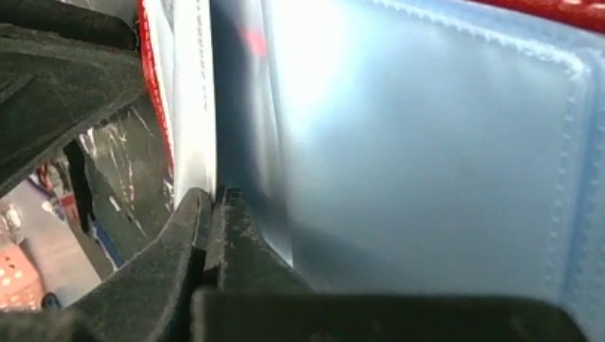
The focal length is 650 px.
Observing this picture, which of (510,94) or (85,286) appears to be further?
(85,286)

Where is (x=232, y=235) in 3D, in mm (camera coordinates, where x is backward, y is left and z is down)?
(-109, 12, 11)

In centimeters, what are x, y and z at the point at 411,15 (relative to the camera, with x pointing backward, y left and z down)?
(-8.9, -1.5, -2.1)

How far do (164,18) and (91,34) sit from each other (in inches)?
2.13

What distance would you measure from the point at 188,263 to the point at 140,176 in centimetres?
17.1

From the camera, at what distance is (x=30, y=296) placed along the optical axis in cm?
75.8

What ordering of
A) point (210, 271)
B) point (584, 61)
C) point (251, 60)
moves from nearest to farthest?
point (584, 61)
point (210, 271)
point (251, 60)

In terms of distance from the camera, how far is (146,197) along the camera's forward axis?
262 mm

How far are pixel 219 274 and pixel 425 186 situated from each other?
33 mm

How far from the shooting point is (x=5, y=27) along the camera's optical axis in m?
0.162

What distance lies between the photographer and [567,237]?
8.0 centimetres

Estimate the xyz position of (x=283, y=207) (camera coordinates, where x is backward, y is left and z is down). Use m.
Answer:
(-0.133, 0.004, 0.007)

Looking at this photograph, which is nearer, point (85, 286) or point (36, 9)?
point (36, 9)

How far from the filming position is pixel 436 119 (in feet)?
0.300

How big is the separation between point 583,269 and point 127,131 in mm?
199

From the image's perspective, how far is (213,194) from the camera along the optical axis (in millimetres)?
139

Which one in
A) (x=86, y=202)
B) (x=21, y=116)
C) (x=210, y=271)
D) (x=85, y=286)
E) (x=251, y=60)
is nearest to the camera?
(x=210, y=271)

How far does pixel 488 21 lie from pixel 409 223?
0.115ft

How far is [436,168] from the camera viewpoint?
94 millimetres

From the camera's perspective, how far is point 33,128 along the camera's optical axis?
0.585 ft

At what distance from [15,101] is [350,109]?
0.358ft

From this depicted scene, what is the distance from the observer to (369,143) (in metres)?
0.104

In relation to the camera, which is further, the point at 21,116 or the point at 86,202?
the point at 86,202
